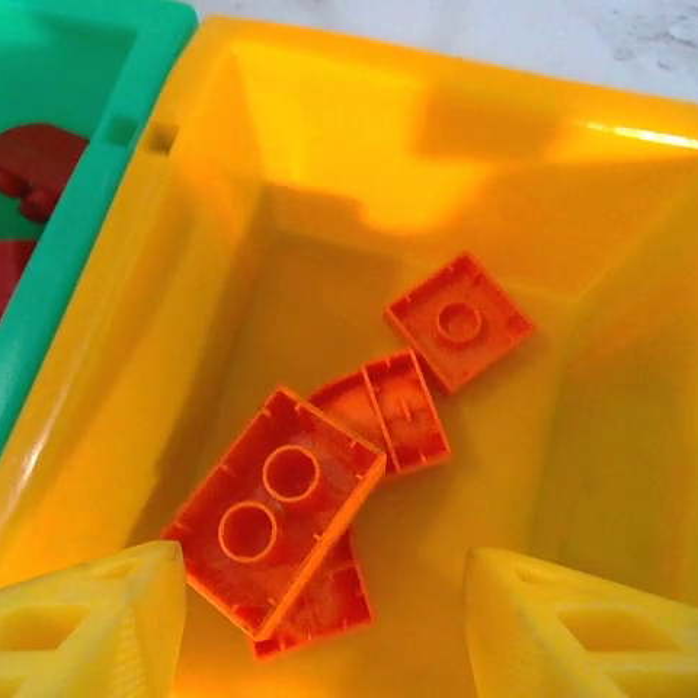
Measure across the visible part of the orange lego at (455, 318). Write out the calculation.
Actual size ~ 3.1 cm
Opposite edges: (424, 281), (493, 362)
Size in pixels = sqrt((493 - 424)**2 + (362 - 281)**2) = 106 px
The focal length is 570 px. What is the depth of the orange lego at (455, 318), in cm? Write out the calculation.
Distance from the camera = focal length * actual size / size in pixels = 570 * 3.1 / 106 = 16.7 cm
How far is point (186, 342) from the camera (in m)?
0.142
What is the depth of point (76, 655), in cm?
5.9
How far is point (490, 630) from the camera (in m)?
0.080
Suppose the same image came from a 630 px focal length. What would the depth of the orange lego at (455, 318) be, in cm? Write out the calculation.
Distance from the camera = focal length * actual size / size in pixels = 630 * 3.1 / 106 = 18.4 cm
